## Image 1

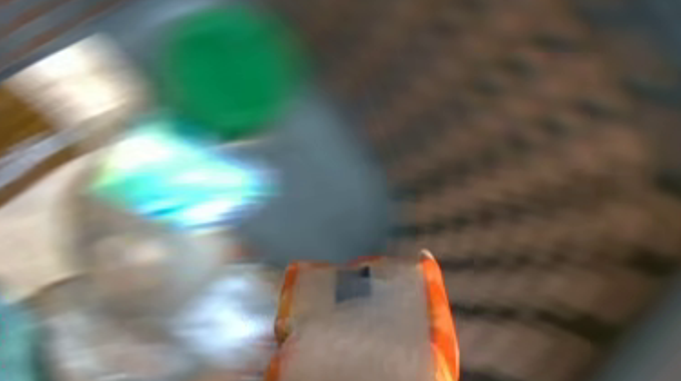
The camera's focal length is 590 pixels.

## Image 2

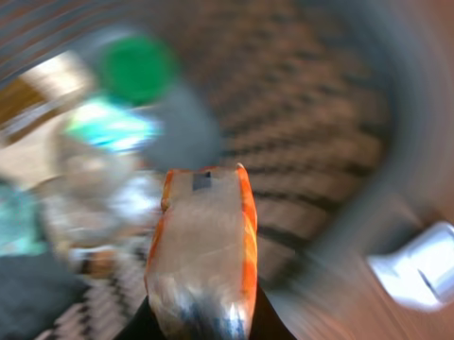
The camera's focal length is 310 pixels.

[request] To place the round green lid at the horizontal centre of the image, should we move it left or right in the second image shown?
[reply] Right
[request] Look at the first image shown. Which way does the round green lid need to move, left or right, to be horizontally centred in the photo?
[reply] Right
